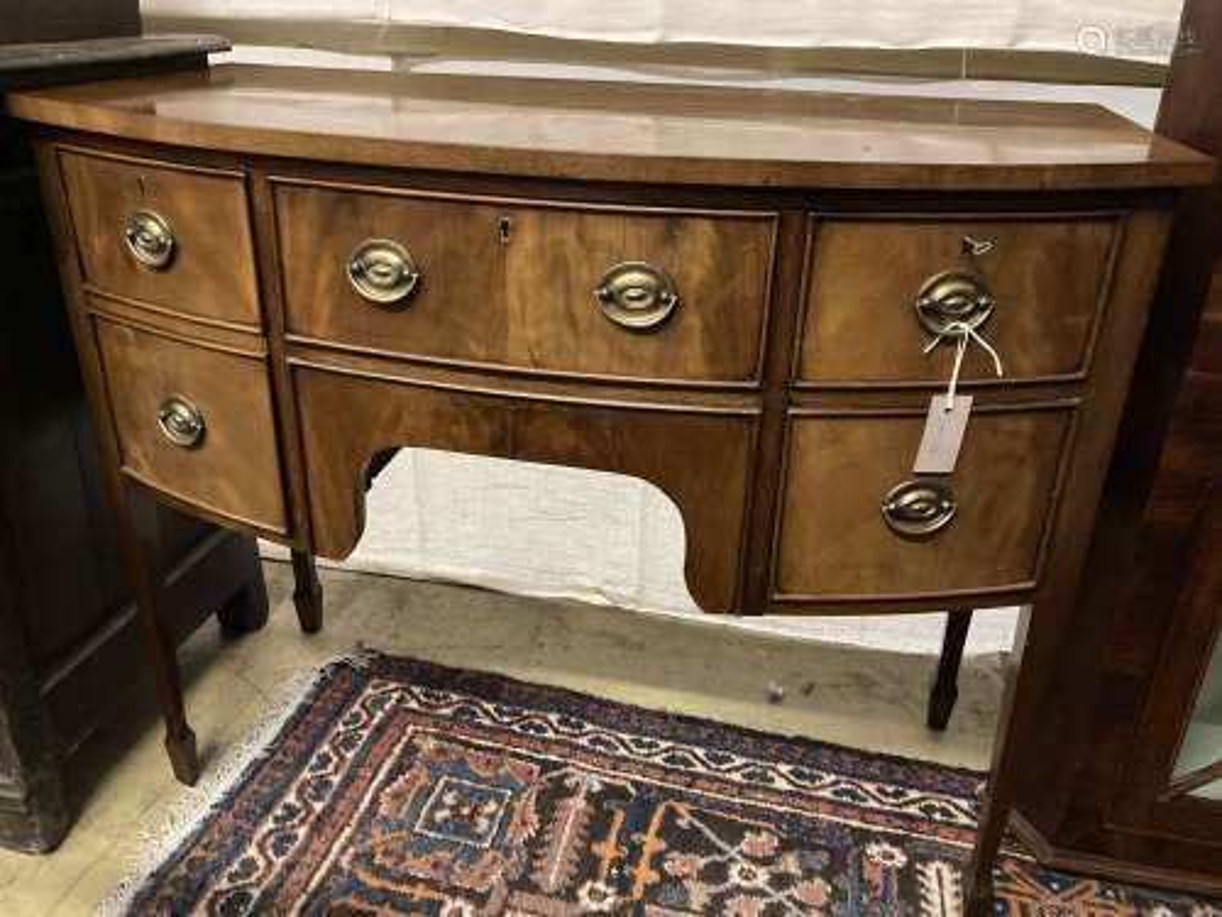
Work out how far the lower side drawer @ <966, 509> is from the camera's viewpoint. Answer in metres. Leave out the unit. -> 1.501
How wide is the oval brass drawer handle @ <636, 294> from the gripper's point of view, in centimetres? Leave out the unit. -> 7.3
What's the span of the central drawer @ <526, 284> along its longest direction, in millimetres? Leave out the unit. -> 431
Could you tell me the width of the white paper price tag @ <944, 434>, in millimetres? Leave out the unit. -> 35
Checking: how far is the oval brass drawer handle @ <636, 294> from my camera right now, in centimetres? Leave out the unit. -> 141.3
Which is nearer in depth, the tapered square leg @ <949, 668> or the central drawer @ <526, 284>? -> central drawer
